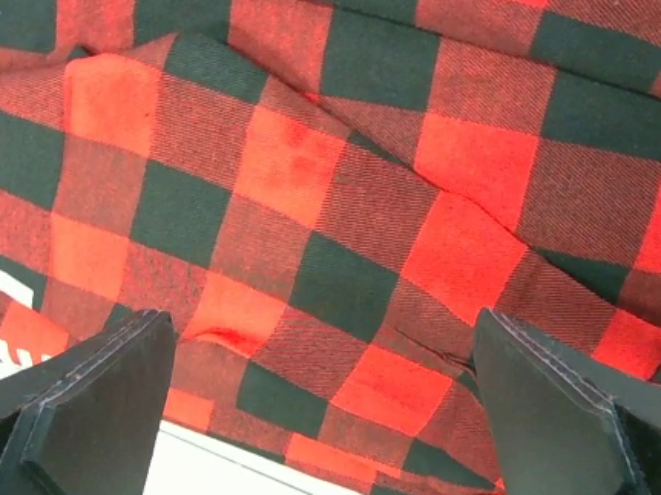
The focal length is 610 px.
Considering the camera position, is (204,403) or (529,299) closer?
(529,299)

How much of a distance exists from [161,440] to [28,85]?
0.596ft

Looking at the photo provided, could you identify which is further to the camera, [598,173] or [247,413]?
[247,413]

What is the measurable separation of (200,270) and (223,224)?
2.6 centimetres

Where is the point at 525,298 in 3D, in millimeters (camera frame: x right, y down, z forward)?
(69, 18, 215)

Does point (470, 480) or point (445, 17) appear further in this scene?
point (470, 480)

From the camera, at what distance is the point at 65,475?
0.296ft

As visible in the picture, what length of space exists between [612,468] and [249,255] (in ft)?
0.592

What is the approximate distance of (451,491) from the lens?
0.254 m

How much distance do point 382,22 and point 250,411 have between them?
0.562 feet

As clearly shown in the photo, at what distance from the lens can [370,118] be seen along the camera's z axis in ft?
0.742

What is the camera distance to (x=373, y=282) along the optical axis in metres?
0.231

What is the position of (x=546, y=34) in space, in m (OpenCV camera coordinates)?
(0.068, -0.067, 0.190)

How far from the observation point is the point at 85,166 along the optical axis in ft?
0.809

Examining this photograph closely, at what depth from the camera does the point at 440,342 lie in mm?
231

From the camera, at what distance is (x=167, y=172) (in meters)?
0.241

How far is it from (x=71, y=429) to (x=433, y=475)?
0.634 ft

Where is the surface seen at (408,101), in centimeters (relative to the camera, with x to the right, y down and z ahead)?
(2.9, -5.3, 22.1)

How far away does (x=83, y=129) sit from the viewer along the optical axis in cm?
23.8

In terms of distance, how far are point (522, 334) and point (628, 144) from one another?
0.115 m

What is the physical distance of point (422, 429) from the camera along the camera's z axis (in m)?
0.247
